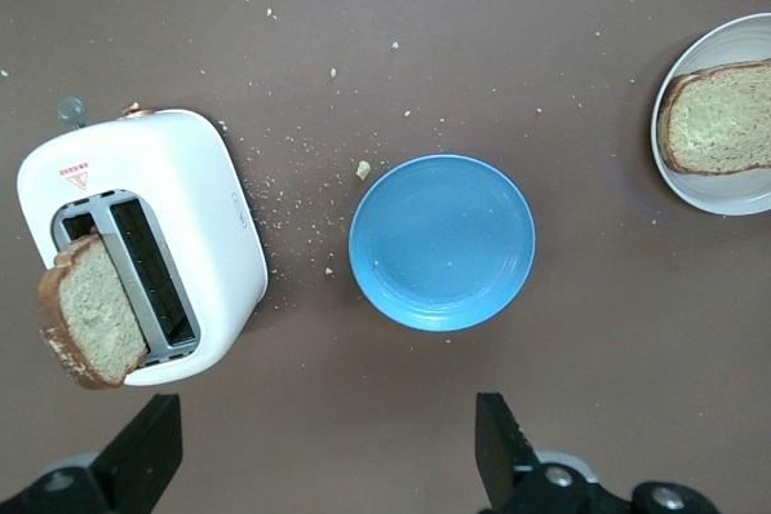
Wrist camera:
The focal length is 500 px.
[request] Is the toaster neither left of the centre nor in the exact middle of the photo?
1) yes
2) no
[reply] 2) no
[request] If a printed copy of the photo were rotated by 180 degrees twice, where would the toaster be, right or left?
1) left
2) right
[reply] 1) left
